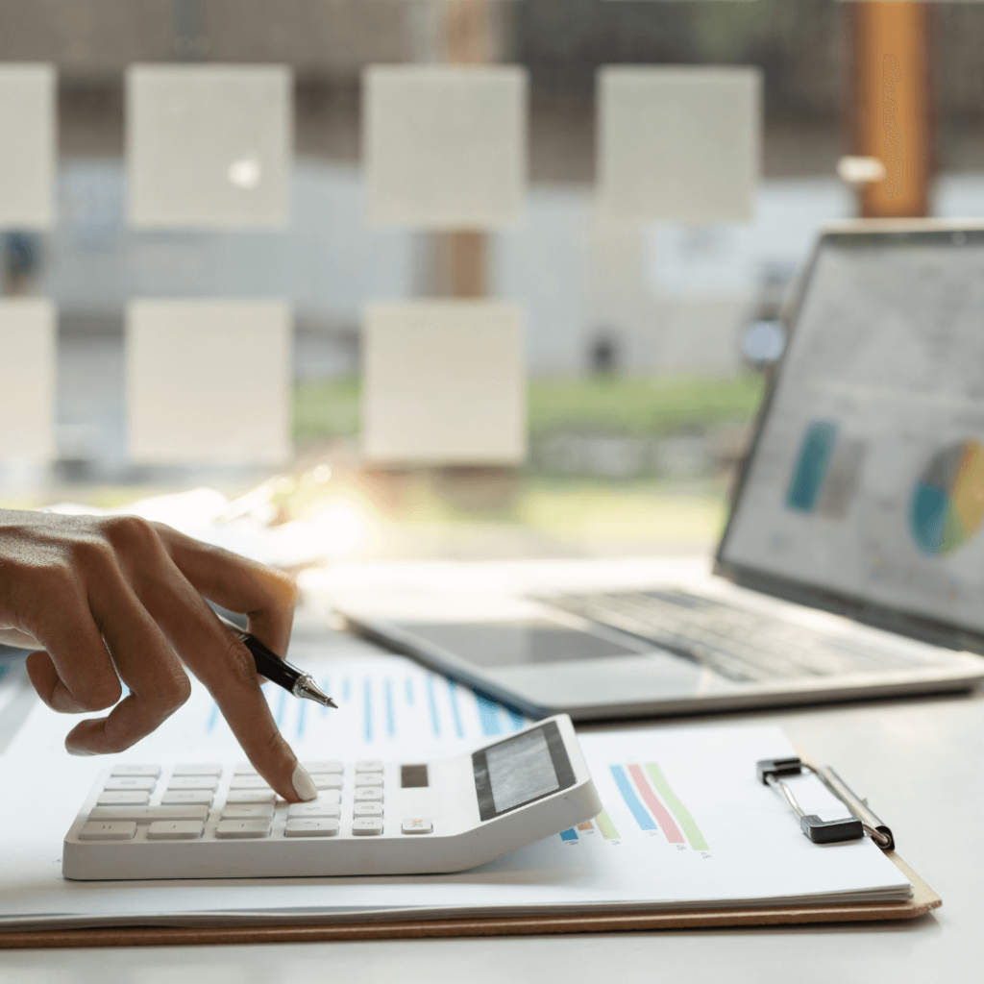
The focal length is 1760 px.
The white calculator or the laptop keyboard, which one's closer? The white calculator.
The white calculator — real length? About 15.6 centimetres.
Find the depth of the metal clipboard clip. About 55.4 centimetres.
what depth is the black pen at About 54.9 centimetres.
